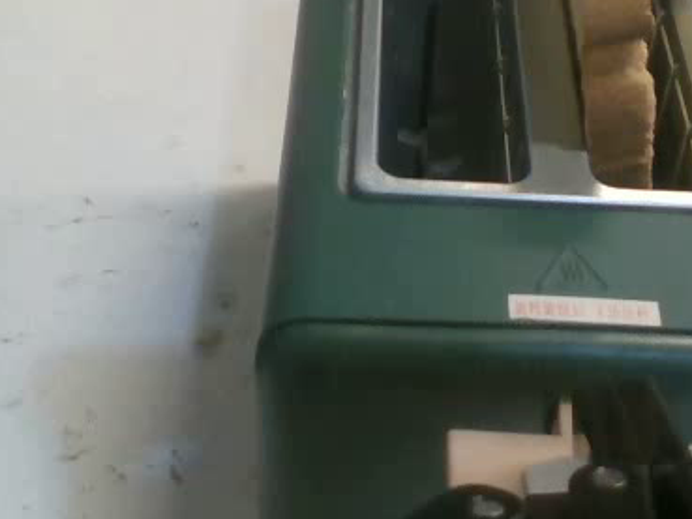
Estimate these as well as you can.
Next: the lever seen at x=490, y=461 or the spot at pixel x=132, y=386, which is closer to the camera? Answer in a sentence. That would be the lever seen at x=490, y=461.
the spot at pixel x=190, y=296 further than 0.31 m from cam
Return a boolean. True
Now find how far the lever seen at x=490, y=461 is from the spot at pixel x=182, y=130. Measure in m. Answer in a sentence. It's about 0.313 m.
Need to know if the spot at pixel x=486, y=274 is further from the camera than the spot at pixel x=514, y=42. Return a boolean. False
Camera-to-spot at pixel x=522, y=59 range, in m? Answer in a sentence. Its depth is about 0.280 m.
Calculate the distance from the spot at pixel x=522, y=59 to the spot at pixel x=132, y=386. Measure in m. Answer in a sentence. That's roughly 0.194 m.
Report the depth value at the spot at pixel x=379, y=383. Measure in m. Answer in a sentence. The spot at pixel x=379, y=383 sits about 0.222 m away.
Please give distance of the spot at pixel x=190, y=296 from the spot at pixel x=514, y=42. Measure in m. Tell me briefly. 0.190 m
